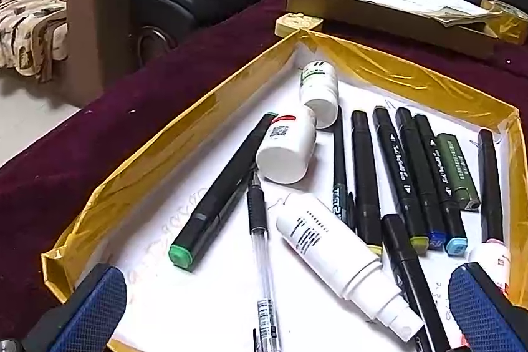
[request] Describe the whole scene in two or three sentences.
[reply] A shallow, white-lined tray edged with shiny yellow-brown tape sits on a dark maroon cloth. It holds a number of black markers, a clear-barrelled pen and several white bottles, one of them with a spray-style nozzle. Two dark blue, textured gripper fingers reach in from the lower corners.
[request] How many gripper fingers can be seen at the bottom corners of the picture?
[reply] Two fingers
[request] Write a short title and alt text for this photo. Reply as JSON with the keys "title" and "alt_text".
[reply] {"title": "Markers and Bottles in a Taped Tray", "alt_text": "Black markers, a pen and white bottles lying in a shallow tray with tape-covered edges, with two blue gripper fingers in the foreground."}
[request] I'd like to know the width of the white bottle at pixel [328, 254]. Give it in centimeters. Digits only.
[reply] 3.0
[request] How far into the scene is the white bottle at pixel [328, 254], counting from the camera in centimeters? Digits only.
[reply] 19.3
